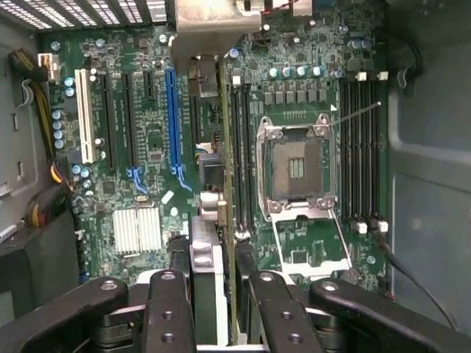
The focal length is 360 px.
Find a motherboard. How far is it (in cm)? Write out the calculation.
Location: (145, 145)
Edge pixels: (54, 138), (386, 140)
Size in the image = √((386 - 54)² + (140 - 138)²) = 332 px
Real size ≈ 31.6 cm
Depth = focal length · real size / size in the image = 360 · 31.6 / 332 = 34.3 cm
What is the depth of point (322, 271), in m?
0.30
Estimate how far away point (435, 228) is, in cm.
28.6
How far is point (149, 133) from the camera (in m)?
0.34
